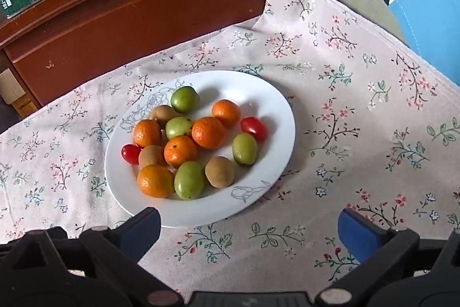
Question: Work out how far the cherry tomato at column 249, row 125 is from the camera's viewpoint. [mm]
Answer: 285 millimeters.

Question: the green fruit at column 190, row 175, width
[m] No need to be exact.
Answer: 0.03 meters.

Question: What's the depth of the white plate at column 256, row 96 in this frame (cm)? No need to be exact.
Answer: 33 centimeters.

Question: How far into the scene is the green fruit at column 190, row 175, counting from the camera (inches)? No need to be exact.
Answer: 10 inches.

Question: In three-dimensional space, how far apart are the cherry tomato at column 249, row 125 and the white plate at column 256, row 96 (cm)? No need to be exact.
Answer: 5 centimeters.

